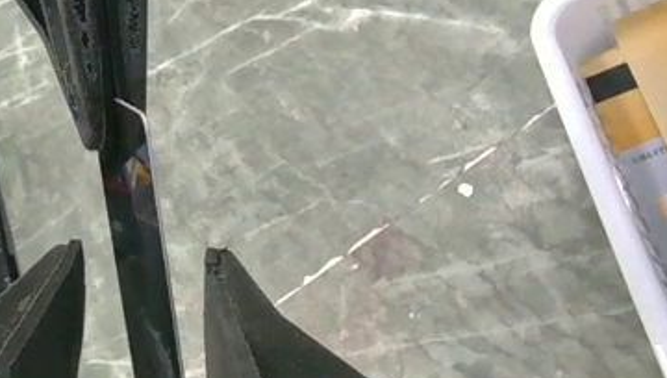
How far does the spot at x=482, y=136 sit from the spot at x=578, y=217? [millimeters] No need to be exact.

57 mm

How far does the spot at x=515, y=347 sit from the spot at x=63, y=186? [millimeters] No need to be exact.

302 mm

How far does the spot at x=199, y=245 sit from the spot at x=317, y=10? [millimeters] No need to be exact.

147 mm

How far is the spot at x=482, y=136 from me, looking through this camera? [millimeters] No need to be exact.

383 mm

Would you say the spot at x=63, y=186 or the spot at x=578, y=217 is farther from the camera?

the spot at x=63, y=186

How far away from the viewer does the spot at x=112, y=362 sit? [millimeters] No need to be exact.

435 mm

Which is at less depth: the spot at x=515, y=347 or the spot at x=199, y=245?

the spot at x=515, y=347

